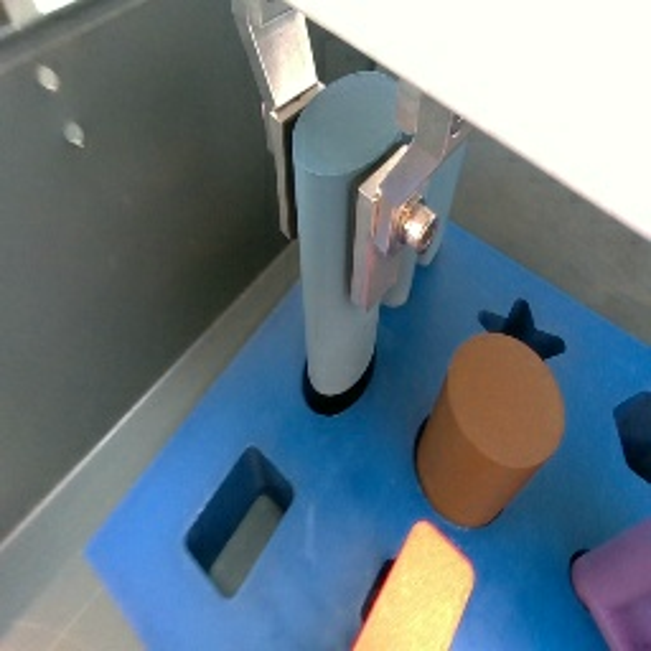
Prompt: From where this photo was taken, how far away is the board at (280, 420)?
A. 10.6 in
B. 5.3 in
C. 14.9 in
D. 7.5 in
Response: D

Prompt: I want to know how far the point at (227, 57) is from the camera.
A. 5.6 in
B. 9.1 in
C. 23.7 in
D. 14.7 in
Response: B

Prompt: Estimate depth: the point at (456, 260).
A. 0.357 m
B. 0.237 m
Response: B

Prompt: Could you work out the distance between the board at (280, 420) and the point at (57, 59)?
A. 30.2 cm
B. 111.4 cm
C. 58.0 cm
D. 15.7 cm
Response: D

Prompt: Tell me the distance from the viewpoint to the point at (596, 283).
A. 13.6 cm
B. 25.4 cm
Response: B

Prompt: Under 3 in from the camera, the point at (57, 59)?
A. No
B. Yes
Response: A

